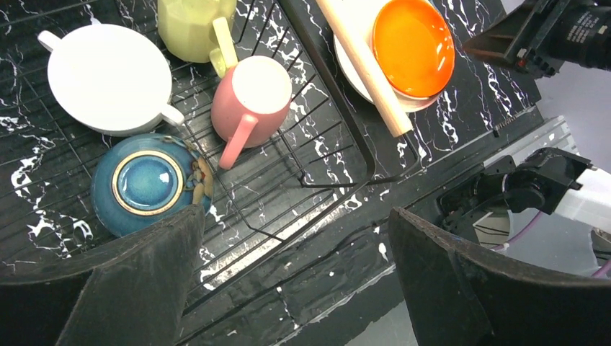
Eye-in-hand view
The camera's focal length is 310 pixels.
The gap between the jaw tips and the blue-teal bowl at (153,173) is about 19 centimeters.
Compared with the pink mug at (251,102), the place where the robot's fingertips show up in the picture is lower.
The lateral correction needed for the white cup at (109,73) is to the left.
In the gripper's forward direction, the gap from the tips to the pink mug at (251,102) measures 15 centimeters.
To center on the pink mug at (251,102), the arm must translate left.
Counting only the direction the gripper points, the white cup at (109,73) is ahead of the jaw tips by 18 centimeters.
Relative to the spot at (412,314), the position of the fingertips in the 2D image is higher.
